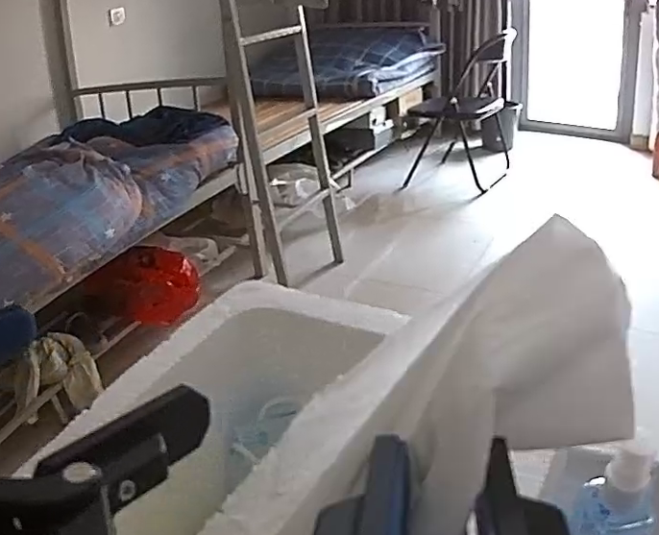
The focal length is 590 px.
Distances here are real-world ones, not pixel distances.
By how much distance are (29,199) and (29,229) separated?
0.275ft

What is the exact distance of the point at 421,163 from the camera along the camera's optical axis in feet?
10.430

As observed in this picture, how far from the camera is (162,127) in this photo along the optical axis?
1830mm

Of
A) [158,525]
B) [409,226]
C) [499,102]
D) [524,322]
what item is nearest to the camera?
[524,322]

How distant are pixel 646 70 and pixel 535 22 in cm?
75.4

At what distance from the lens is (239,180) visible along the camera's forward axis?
201.4cm

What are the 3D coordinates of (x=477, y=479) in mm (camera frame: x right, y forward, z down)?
(28, 105, 41)

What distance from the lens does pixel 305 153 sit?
9.161 feet

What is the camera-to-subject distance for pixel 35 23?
210.9 cm

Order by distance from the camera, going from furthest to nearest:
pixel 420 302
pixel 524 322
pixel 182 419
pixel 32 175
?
pixel 420 302, pixel 32 175, pixel 182 419, pixel 524 322

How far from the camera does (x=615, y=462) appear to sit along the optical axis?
0.725ft

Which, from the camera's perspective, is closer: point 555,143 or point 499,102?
point 499,102

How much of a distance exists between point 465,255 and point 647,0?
7.114 ft

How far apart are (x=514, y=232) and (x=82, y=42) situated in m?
2.088

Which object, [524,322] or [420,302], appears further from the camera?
[420,302]

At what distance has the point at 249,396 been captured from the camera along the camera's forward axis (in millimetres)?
285

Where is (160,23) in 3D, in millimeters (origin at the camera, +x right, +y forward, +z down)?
(-900, 2751, -1234)

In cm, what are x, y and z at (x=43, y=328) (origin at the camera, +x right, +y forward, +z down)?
(-89.8, 167.4, 17.4)

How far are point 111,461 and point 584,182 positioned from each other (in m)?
3.028

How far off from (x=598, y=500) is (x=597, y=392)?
0.153 meters

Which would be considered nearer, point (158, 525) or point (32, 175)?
point (158, 525)

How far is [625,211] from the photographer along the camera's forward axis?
8.064 ft

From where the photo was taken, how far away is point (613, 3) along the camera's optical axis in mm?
3017
